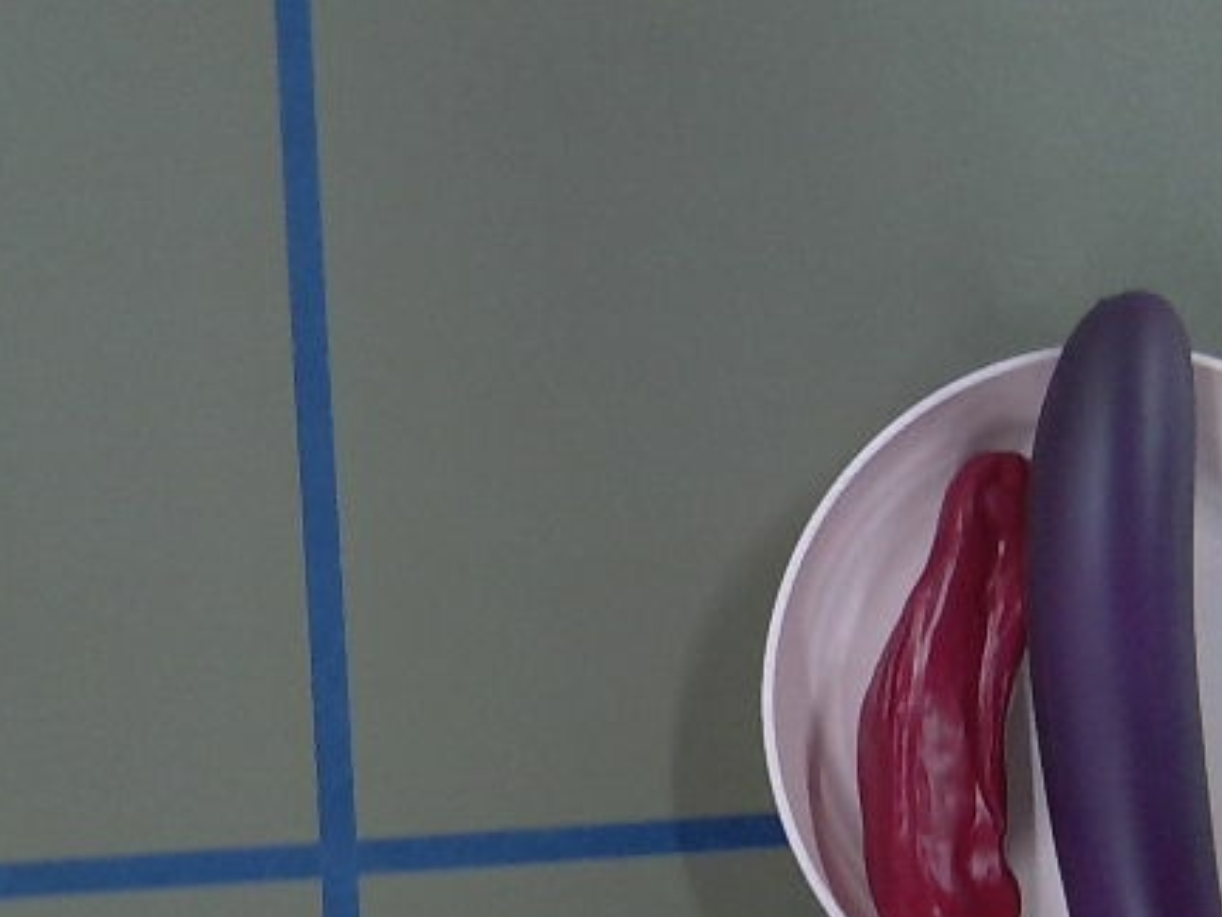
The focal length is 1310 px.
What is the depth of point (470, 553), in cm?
37.2
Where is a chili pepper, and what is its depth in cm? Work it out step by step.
Pixel: (934, 703)
Edges: (861, 799), (1005, 796)
Apparent span = √((1005 − 861)² + (799 − 796)²) = 144 px
True span ≈ 3.6 cm
Distance from the camera = focal length × true span / apparent span = 1310 × 3.6 / 144 = 32.8 cm
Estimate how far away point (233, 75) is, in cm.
37.6
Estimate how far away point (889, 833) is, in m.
0.34
